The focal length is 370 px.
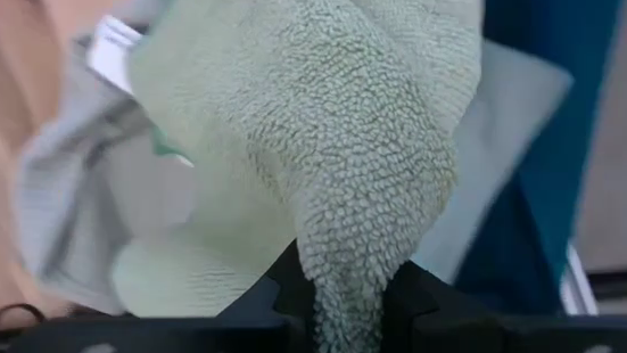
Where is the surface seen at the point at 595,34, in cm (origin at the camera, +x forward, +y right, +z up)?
(19.5, 14.5, 7.3)

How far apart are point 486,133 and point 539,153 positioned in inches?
1.64

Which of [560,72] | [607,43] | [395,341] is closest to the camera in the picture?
[395,341]

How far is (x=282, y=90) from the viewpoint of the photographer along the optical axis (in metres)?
0.101

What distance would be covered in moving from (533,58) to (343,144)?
0.185m

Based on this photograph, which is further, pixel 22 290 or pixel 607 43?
pixel 22 290

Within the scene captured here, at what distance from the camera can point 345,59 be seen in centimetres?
9.7

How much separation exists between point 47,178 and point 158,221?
88 millimetres

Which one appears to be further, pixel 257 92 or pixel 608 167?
pixel 608 167

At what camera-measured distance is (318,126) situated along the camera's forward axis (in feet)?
0.313

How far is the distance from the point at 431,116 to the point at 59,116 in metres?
0.245

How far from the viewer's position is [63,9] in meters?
0.245

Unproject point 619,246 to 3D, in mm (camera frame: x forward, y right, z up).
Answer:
(340, 275, -63)

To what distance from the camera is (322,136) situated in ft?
0.309

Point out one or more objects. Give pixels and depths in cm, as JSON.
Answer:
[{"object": "light green towel", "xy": [352, 120], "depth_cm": 9.4}]

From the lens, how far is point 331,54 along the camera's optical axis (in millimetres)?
98

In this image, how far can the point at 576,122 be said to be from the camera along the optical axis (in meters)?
0.218

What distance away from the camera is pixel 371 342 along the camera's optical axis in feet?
0.254
